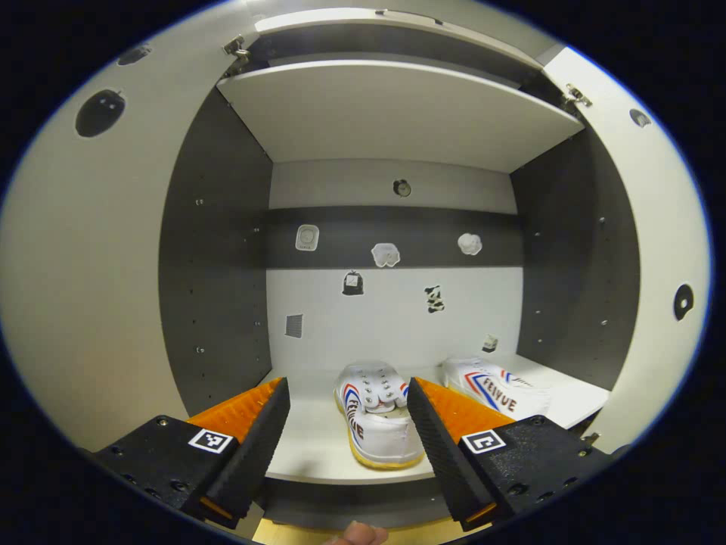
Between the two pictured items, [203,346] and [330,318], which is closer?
[203,346]

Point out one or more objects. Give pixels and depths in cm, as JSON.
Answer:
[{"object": "cabinet shelf", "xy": [312, 454], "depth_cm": 16.0}, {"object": "back wall", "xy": [388, 303], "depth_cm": 39.0}]

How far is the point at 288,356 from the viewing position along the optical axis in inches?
14.99

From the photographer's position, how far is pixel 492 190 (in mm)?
402

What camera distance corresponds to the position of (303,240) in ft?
1.253

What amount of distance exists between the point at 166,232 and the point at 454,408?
22.2 cm

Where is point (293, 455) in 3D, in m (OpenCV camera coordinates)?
(-0.062, 0.193, 0.155)

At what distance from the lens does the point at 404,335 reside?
393 millimetres

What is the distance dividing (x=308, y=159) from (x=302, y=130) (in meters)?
0.090

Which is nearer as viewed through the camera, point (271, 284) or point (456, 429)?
point (456, 429)

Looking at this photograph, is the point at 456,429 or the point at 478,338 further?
the point at 478,338

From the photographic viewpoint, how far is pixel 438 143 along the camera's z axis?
0.331 meters

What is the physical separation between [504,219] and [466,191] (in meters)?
0.097

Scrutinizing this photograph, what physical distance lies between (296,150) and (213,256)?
261 mm

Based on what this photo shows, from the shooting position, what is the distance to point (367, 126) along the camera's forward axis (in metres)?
0.293

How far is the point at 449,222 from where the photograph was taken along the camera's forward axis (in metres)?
0.396

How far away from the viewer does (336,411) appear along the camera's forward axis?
256mm

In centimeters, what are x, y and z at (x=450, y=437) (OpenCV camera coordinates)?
(3.7, 7.6, 7.2)
